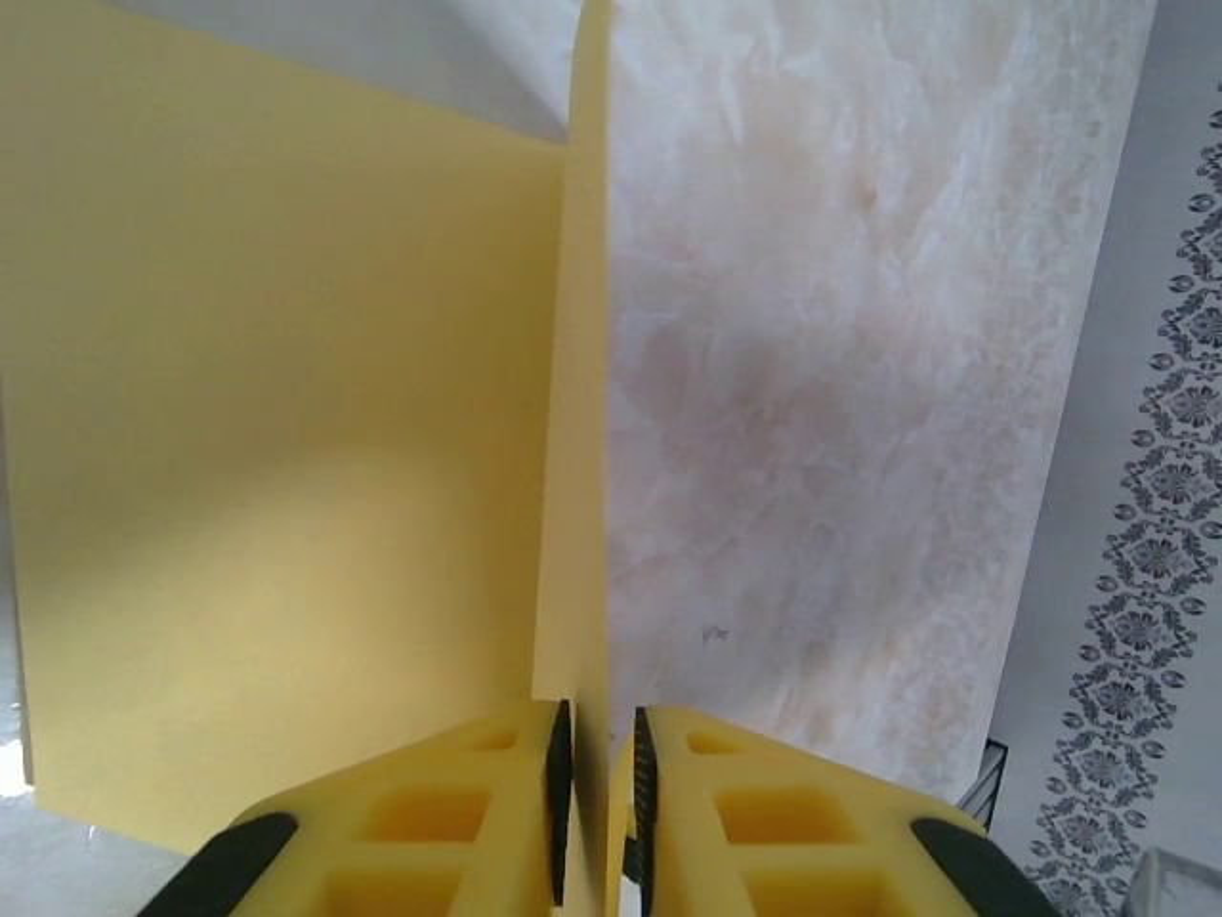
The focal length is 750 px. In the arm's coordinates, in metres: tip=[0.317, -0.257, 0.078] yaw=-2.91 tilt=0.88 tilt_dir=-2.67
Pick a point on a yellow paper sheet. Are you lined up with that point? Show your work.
Yellow paper sheet: pixel (277, 277)
Where the gripper would land if lowered straight down: (334, 593)
Error right in the picture ≈ -0.005 m
Error up in the picture ≈ 0.055 m
Picture right, in the arm's axes = (cos(yaw), sin(yaw)) = (cos(-2.91), sin(-2.91)) = (-0.973, -0.230)
Picture up, in the arm's axes = (-sin(yaw), cos(yaw)) = (0.230, -0.973)
Move = error right × picture right + error up × picture up = -0.005 × (-0.973, -0.230) + 0.055 × (0.230, -0.973) = (0.018, -0.052) m
New position = tip + move = (0.317, -0.257) + (0.018, -0.052) = (0.335, -0.309) m
Length of the move = √(0.018² + (-0.052)²) = 0.055 m
Lined up (within 0.02 m)? 0.055 ≥ 0.02, so no
